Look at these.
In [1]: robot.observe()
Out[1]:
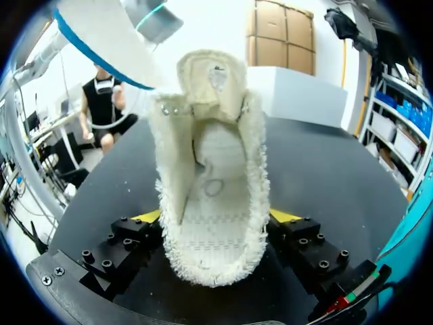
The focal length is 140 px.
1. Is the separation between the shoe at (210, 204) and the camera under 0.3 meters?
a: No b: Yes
b
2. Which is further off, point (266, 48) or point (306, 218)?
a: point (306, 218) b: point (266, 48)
b
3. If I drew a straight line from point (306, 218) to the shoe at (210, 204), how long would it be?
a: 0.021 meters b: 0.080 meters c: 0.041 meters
b
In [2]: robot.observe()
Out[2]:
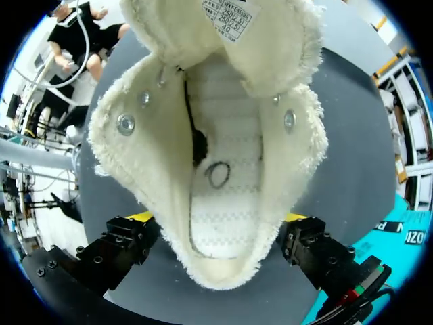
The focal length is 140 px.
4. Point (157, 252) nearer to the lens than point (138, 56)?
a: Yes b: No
a
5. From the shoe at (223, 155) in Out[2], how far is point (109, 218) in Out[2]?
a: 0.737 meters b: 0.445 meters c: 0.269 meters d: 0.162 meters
d
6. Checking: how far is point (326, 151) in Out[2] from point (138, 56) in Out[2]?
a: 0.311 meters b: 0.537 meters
a
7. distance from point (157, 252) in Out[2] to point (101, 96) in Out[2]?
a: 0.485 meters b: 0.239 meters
b
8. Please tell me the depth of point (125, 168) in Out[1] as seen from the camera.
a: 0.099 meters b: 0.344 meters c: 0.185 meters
c
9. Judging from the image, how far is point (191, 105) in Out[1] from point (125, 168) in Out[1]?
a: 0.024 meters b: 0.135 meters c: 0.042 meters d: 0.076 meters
b
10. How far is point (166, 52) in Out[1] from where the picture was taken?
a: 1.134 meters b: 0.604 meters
a
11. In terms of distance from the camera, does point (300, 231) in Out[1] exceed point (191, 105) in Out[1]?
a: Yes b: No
b
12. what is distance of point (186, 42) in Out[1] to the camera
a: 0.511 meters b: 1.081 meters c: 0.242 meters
b
